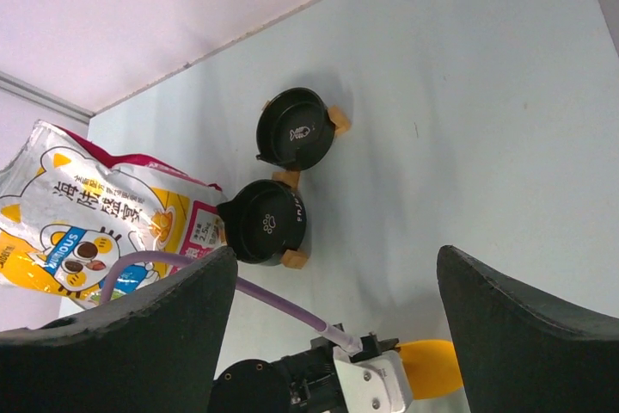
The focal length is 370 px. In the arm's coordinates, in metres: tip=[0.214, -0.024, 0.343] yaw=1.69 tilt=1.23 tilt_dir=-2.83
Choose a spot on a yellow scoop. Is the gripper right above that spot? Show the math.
Yellow scoop: pixel (426, 354)
Spot straight below the gripper: (475, 294)
Gap right in the image ≈ -0.052 m
Gap up in the image ≈ -0.065 m
Image right, in the arm's axes = (cos(yaw), sin(yaw)) = (cos(1.69), sin(1.69)) = (-0.119, 0.993)
Image up, in the arm's axes = (-sin(yaw), cos(yaw)) = (-0.993, -0.119)
Move = gap right × image right + gap up × image up = -0.052 × (-0.119, 0.993) + (-0.065) × (-0.993, -0.119) = (0.071, -0.044) m
New position = tip + move = (0.214, -0.024) + (0.071, -0.044) = (0.285, -0.068) m
Distance to move = √(0.071² + (-0.044)²) = 0.084 m
Lined up (within 0.02 m)? 0.084 ≥ 0.02, so no
